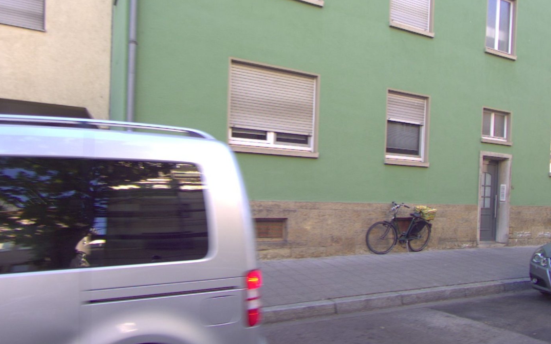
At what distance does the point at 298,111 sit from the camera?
7984 mm

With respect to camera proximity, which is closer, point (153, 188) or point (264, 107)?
point (153, 188)

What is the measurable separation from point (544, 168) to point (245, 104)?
9.62m

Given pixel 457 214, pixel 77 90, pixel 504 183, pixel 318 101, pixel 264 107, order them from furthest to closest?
pixel 504 183, pixel 457 214, pixel 77 90, pixel 318 101, pixel 264 107

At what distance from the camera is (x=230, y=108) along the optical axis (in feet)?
24.0

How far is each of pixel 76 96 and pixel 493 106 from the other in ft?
34.2

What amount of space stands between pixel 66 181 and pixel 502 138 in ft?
37.8

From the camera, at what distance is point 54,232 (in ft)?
6.57

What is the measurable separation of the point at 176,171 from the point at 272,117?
5699 millimetres

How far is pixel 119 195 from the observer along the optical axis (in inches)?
78.8

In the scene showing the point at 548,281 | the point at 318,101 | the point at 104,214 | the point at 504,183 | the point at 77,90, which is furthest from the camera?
the point at 504,183

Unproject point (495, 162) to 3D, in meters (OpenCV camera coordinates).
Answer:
(6.16, -0.26, 11.01)

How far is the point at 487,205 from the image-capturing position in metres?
10.9

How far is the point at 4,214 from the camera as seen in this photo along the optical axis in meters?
2.20

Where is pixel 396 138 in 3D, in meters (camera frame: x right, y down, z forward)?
(2.85, -0.75, 9.24)

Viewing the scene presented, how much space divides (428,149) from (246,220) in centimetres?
831

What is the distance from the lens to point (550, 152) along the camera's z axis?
41.3ft

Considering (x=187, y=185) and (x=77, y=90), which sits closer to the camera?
(x=187, y=185)

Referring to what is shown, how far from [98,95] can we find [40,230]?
781 centimetres

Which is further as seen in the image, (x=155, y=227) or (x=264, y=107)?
(x=264, y=107)

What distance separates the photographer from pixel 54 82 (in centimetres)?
855

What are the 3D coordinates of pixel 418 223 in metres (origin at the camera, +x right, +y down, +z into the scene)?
(3.35, 1.16, 9.11)

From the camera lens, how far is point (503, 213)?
425 inches
